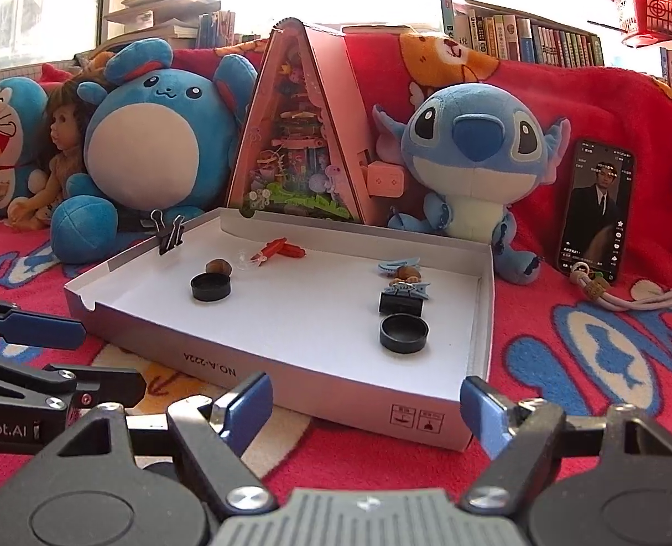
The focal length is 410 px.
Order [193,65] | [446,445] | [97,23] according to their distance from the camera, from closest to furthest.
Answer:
[446,445]
[193,65]
[97,23]

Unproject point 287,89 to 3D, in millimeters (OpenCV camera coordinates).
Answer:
(-54, -192, 401)

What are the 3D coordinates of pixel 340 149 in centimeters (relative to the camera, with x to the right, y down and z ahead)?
(0.3, -12.0, 38.8)

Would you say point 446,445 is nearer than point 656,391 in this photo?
Yes

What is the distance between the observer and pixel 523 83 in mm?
423

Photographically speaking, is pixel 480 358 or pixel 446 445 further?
pixel 480 358

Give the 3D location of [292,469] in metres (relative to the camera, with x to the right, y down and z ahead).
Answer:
(-0.023, 0.097, 0.187)

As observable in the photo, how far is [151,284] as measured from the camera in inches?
13.58

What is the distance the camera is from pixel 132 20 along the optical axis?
0.555m

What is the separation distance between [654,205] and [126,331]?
21.68 inches

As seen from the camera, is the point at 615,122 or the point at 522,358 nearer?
the point at 522,358

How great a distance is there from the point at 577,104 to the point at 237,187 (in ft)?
1.356

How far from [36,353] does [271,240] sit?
0.269m

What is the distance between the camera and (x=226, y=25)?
0.492m

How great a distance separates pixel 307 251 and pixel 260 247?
5.3 cm

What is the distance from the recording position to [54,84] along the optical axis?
0.535 m

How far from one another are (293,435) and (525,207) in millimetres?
370

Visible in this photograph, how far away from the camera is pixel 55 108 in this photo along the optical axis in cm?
44.3

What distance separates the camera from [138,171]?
1.366 ft

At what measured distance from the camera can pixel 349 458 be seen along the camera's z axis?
194mm

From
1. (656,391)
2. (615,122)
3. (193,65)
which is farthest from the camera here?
(193,65)

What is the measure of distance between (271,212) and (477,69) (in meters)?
0.297

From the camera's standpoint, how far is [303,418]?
0.715 feet
